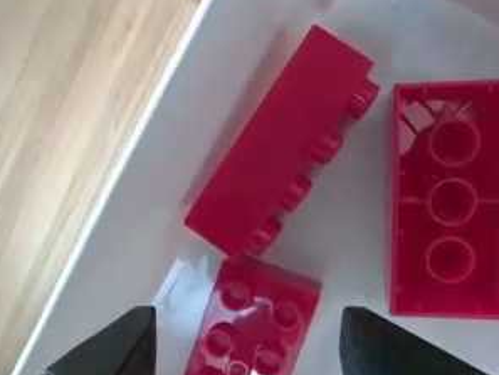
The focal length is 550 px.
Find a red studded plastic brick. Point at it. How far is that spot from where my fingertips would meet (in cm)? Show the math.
Where the fingertips would meet: at (257, 335), depth ≈ 11.0 cm
Red studded plastic brick: at (459, 118), depth ≈ 14.3 cm
Ahead = object depth - fingertip depth = 14.3 - 11.0 = 3.3 cm
Right of the fingertips ≈ 5.7 cm
Down from the fingertips ≈ -5.1 cm
Total distance = sqrt(ahead^2 + right^2 + down^2) = sqrt(3.3^2 + 5.7^2 + (-5.1)^2) = 8.3 cm
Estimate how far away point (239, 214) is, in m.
0.15
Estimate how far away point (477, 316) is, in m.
0.14
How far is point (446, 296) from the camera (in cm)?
14.7
